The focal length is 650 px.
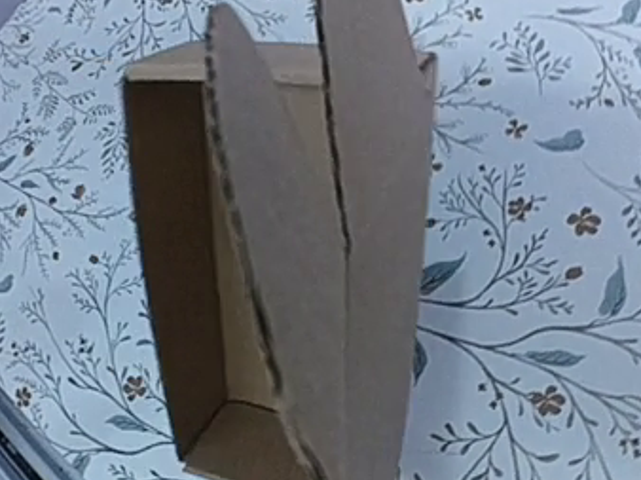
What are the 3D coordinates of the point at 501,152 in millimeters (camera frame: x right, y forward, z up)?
(101, 352, 49)

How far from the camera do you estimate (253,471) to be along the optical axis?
0.871 ft

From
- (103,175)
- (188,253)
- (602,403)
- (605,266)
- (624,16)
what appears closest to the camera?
(188,253)

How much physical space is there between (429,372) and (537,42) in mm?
212

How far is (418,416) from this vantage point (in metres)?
0.311

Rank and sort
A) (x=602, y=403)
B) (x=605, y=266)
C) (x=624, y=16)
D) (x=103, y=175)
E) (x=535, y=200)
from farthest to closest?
(x=103, y=175)
(x=624, y=16)
(x=535, y=200)
(x=605, y=266)
(x=602, y=403)

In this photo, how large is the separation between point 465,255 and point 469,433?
0.093 m

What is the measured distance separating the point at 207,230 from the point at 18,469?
0.252 meters

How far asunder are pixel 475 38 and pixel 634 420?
0.245 m

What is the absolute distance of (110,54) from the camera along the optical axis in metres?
0.494

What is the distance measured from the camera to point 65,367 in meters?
0.391

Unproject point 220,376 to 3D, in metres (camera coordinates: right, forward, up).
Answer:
(-0.044, 0.279, -0.060)

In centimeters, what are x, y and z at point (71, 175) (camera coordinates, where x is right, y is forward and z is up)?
(-18.4, 45.5, 4.9)

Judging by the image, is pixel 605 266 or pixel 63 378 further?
pixel 63 378

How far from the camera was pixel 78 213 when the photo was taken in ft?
1.433

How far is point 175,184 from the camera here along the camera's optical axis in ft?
0.763

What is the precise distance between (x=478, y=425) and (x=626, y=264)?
0.366 ft

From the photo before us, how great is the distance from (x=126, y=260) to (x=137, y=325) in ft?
0.154

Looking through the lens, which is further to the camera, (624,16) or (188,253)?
(624,16)

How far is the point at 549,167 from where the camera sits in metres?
0.339

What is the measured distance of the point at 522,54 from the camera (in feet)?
1.222

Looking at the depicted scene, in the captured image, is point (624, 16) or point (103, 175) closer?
point (624, 16)

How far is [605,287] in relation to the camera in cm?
30.5
